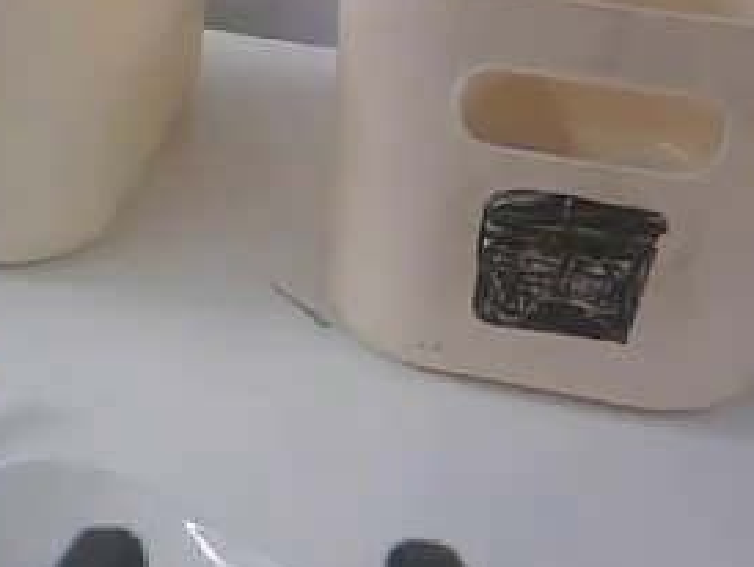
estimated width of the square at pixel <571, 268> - 5.1 cm
